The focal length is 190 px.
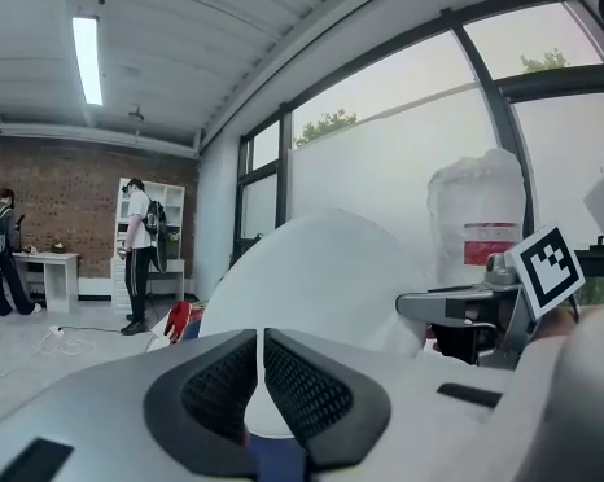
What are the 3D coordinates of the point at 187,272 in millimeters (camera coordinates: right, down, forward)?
(-2116, 623, 3245)

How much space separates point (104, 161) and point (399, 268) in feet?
13.183

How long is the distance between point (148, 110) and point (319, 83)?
100.14 inches

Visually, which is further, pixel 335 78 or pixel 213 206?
pixel 213 206

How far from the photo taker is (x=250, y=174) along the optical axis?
2.477 m

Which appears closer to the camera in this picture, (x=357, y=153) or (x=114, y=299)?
(x=357, y=153)

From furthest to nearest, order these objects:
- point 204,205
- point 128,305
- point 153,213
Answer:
point 204,205 → point 128,305 → point 153,213

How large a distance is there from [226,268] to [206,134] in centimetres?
231.7

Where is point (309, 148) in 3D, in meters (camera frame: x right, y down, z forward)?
(0.095, -0.927, 1.880)

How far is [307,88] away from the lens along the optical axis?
1.814 m

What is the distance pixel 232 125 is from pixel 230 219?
1.385 m

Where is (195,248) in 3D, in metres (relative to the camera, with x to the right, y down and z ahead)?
(-1.939, 0.145, 3.241)

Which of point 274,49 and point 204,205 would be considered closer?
point 274,49

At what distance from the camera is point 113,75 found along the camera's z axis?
47.10 inches

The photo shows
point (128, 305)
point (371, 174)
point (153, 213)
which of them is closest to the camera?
point (371, 174)

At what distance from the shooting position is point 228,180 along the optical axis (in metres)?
2.621

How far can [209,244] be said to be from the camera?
269.1 centimetres

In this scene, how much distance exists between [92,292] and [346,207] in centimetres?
390.2

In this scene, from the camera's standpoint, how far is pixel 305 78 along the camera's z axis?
1649 millimetres

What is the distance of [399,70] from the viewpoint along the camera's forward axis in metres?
1.217

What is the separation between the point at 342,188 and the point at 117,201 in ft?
11.239

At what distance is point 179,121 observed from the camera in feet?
8.221

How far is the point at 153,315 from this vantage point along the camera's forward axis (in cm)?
214.9
